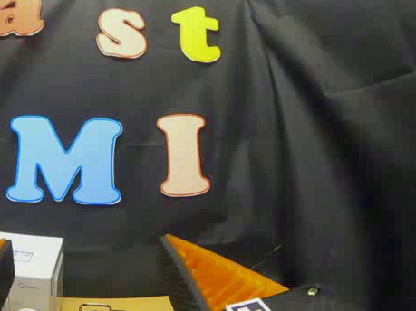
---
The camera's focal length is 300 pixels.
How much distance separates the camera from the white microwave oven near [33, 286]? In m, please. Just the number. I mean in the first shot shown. 0.395
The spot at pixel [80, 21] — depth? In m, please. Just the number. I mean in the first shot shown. 0.876
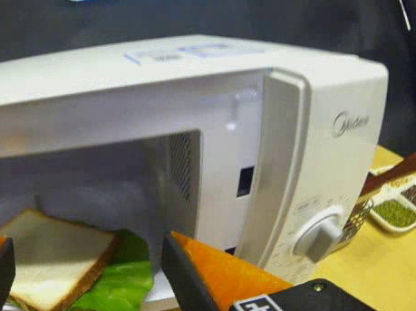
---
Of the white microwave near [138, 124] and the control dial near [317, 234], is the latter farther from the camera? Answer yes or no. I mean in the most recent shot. Yes
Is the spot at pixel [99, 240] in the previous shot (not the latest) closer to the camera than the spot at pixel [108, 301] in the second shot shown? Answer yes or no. No
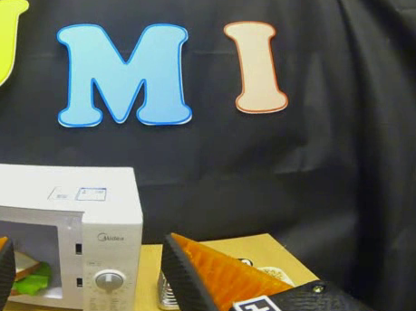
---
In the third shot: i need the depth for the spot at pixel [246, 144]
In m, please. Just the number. 0.821
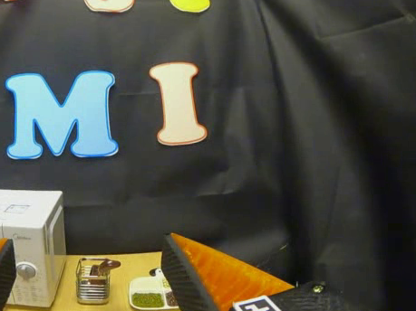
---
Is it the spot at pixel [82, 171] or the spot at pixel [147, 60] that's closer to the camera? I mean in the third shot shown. spot at pixel [82, 171]
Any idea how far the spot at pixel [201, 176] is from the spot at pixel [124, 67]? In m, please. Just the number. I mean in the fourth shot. 0.482
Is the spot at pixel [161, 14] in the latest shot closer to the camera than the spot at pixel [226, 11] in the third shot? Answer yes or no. No
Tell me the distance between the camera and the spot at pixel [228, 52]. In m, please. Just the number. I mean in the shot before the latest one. 0.788
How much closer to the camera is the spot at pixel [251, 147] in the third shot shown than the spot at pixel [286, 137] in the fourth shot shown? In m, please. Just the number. 0.150
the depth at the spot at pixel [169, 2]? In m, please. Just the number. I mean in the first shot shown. 1.068
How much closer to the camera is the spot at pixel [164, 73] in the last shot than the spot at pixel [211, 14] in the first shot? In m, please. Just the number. 0.208
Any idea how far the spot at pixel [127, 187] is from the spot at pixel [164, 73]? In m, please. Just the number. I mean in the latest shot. 0.443
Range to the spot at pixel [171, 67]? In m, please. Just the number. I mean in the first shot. 1.006
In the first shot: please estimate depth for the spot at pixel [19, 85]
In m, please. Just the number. 0.750
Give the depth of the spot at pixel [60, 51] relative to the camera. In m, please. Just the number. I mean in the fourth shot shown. 0.790
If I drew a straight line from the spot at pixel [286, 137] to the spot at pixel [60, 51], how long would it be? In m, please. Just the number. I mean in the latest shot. 0.826
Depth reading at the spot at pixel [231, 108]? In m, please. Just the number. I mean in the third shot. 0.801
